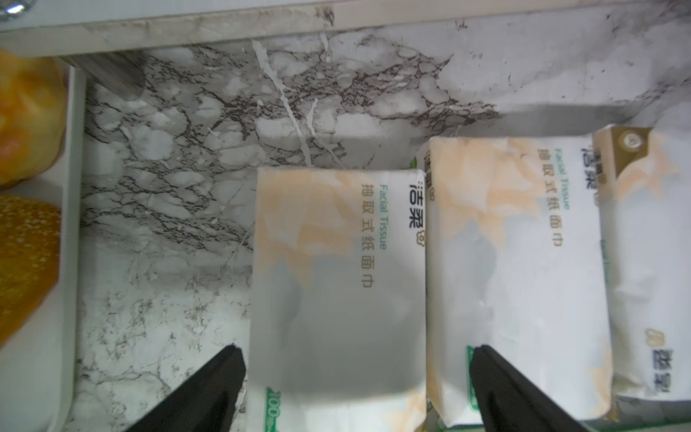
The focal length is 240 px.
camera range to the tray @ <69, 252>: 6 inches
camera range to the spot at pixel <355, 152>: 7 inches
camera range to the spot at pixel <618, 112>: 7 inches
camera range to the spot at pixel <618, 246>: 5 inches
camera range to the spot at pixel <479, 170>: 5 inches
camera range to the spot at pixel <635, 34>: 7 inches
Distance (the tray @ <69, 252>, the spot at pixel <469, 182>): 9 inches
